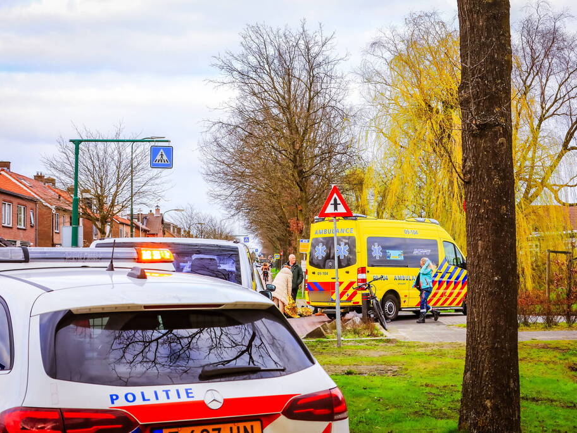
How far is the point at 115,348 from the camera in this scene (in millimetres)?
2960

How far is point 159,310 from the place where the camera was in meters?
3.12

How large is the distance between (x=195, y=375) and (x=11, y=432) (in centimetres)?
74

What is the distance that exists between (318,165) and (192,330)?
32698 mm

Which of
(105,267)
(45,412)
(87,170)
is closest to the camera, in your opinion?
(45,412)

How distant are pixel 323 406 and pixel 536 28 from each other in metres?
25.7

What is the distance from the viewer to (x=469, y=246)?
234 inches

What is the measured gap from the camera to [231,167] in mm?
35362

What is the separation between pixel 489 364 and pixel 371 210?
23.5m

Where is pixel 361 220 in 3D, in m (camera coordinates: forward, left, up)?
(20.38, -2.10, -0.11)

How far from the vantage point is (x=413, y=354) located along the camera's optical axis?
37.5ft

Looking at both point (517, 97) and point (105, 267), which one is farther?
point (517, 97)

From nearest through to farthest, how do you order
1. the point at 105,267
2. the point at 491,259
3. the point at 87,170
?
the point at 105,267, the point at 491,259, the point at 87,170

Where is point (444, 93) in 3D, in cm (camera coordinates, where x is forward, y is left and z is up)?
(2274, -498, 393)

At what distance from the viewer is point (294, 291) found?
2487 centimetres

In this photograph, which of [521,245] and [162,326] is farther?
[521,245]

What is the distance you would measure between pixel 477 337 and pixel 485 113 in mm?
1818

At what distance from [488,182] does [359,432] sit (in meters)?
2.43

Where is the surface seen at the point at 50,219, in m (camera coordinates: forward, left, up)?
(65.64, 21.83, -0.29)

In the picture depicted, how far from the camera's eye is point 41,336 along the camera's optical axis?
2911mm

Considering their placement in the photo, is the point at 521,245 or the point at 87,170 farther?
the point at 87,170

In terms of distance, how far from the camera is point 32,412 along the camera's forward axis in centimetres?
272

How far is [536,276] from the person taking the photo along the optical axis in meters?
24.2
